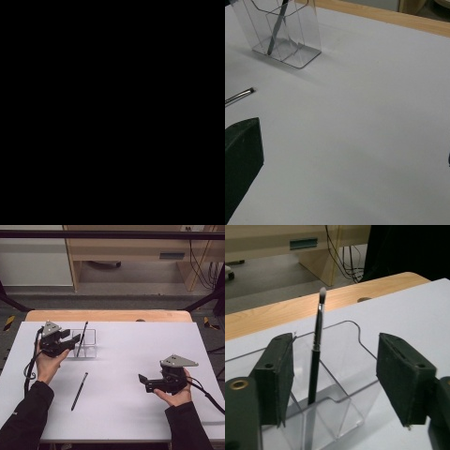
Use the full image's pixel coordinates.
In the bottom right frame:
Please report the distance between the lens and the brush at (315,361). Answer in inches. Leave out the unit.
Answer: 6.8
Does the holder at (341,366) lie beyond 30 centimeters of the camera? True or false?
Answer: False.
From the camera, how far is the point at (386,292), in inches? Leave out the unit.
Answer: 20.1
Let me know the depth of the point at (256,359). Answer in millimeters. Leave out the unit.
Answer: 152
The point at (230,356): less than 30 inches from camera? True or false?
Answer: True.
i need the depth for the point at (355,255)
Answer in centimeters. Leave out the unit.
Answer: 185.6
